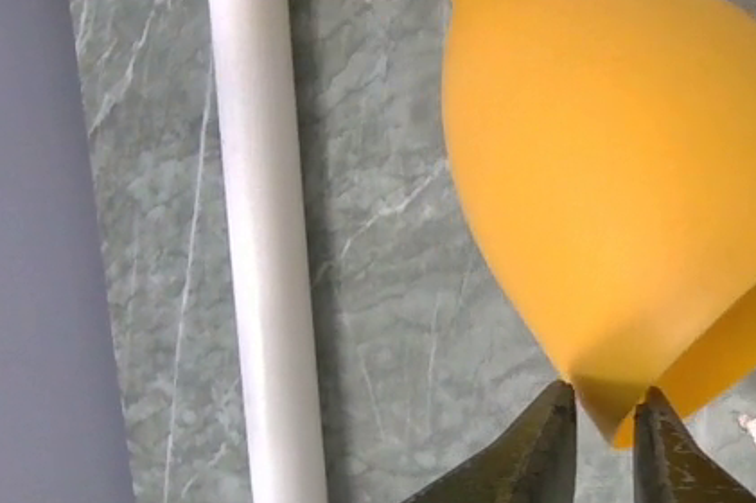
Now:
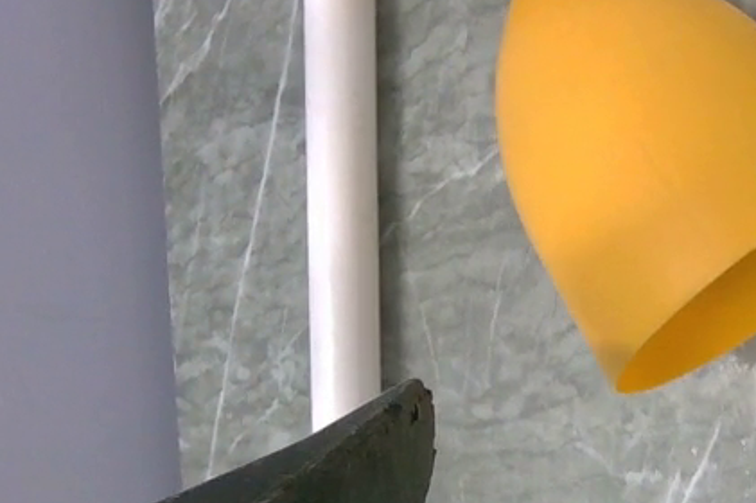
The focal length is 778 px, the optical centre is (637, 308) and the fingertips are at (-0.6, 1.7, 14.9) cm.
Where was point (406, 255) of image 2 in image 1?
[340, 296]
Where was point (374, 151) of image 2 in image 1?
[298, 185]
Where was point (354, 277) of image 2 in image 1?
[284, 316]
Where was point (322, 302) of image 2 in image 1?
[251, 343]
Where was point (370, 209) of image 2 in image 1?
[299, 245]
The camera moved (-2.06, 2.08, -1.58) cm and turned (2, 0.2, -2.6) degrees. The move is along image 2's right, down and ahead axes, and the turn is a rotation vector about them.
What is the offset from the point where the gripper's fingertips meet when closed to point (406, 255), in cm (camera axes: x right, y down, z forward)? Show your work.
Same point in image 1: (340, 296)
Lens distortion: small
With the camera's turn undone = (340, 296) rotated by (-2, -0.2, 2.6) degrees = (337, 310)
Parallax in x = 337 - 406 = -69 px
Pixels from centre = 337 - 637 = -300 px
Depth = (focal length * move right - pixels from centre * move ahead) / parallax = (778 * (-2.06) - (-300) * (-1.58)) / (-69) = (-1602.68 - 474) / (-69) = -2076.68 / (-69) = 30.1 cm
Right of the camera = (x - centre x) * depth / focal length = (406 - 637) * 30.1 / 778 = -8.9 cm
Down from the camera = (y - centre y) * depth / focal length = (255 - 308) * 30.1 / 778 = -2.1 cm
From the fingertips = (right, down, depth) - fingertips = (-8.9, -2.1, 30.1) - (-0.6, 1.7, 14.9) = (-8.3, -3.8, 15.2) cm
Would closing now pinch that exact spot? no
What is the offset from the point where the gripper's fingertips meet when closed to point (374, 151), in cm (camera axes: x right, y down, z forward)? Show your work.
Same point in image 1: (298, 185)
Lens distortion: small
With the camera's turn undone = (298, 185) rotated by (-2, -0.2, 2.6) degrees = (302, 197)
Parallax in x = 302 - 374 = -72 px
Pixels from centre = 302 - 637 = -335 px
Depth = (focal length * move right - pixels from centre * move ahead) / parallax = (778 * (-2.06) - (-335) * (-1.58)) / (-72) = (-1602.68 - 529.3) / (-72) = -2131.98 / (-72) = 29.6 cm
Right of the camera = (x - centre x) * depth / focal length = (374 - 637) * 29.6 / 778 = -10.0 cm
Down from the camera = (y - centre y) * depth / focal length = (151 - 308) * 29.6 / 778 = -6.0 cm
From the fingertips = (right, down, depth) - fingertips = (-10.0, -6.0, 29.6) - (-0.6, 1.7, 14.9) = (-9.4, -7.7, 14.7) cm
Would closing now pinch that exact spot? no
